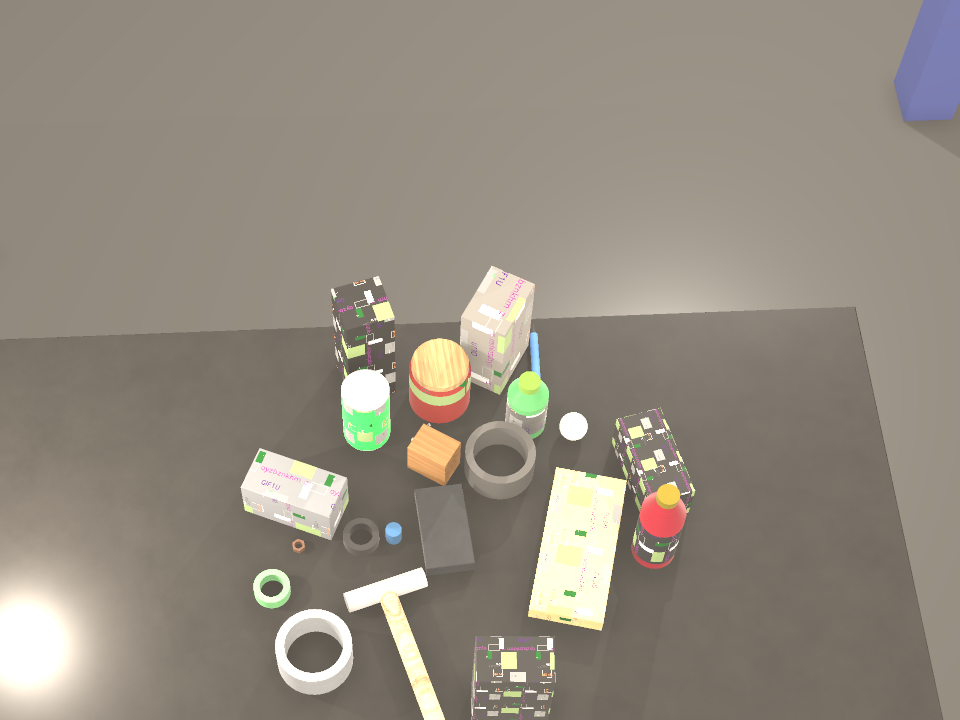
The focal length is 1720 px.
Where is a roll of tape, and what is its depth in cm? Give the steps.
Pixel: (305, 626)
Edge pixels: (314, 609), (314, 694)
Apparent size = 694 − 609 = 85 px
Physical size ≈ 10.9 cm
Depth = focal length × physical size ÷ apparent size = 1720 × 10.9 ÷ 85 = 220.6 cm
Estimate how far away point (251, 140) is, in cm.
386.6
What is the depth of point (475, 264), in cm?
371.3
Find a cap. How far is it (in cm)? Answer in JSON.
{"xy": [393, 533], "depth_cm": 233.2}
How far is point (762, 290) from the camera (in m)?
3.704
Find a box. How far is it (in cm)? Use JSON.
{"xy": [497, 328], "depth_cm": 234.4}
